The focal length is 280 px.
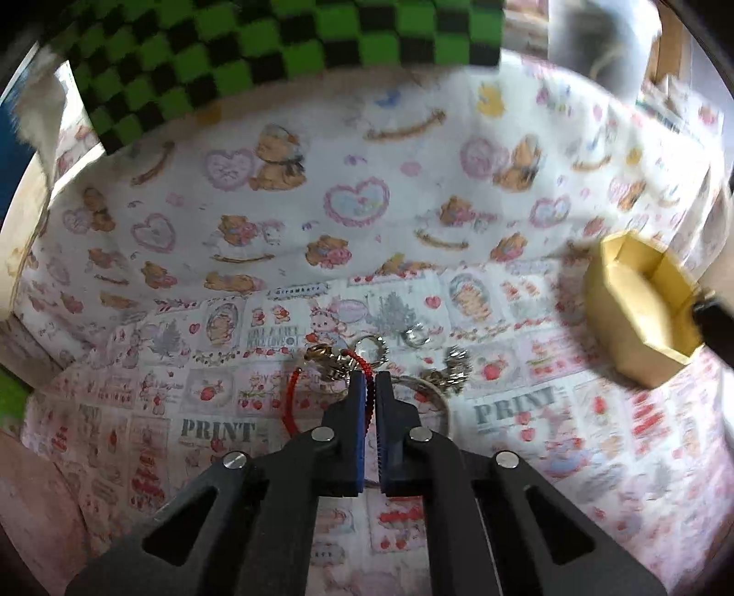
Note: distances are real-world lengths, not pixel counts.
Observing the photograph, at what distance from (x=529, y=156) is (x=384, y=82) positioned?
0.297 feet

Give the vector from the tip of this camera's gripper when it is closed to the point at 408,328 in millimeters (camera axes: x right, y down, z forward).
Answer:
(27, -21, 42)

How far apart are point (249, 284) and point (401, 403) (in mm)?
143

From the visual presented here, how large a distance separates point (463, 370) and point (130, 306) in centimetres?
27.6

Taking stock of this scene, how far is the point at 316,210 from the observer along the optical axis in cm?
14.9

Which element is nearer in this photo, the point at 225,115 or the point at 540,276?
the point at 225,115

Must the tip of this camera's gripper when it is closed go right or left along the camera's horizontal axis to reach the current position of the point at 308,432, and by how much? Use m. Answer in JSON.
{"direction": "left", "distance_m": 0.018}

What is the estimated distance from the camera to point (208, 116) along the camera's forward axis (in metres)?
0.09

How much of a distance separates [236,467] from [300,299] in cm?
13.6

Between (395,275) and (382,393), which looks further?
(395,275)

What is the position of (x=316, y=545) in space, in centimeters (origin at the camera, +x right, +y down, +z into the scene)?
(-2.4, 12.0, 10.1)

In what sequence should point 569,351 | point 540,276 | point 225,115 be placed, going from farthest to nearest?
1. point 540,276
2. point 569,351
3. point 225,115

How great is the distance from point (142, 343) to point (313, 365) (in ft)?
0.51

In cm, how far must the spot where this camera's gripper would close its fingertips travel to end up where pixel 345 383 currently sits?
2.8

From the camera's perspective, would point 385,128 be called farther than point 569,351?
No

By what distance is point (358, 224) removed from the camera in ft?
0.53

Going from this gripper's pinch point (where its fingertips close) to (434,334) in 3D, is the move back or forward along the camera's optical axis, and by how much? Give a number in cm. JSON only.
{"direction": "forward", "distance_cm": 3.9}

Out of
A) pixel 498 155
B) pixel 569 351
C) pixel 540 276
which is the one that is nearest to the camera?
pixel 498 155

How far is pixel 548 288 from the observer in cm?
18.0

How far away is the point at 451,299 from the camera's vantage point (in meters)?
0.18

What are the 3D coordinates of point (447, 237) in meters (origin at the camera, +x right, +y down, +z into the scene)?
(0.054, -0.045, 0.175)

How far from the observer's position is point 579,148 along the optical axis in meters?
0.11

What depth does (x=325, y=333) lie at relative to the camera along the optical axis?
17.4cm

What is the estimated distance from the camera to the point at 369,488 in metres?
0.12

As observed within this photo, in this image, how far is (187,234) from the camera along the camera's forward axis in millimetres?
145

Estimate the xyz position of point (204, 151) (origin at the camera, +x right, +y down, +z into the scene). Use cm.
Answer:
(-7.8, -7.6, 10.6)

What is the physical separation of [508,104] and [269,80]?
0.11 m
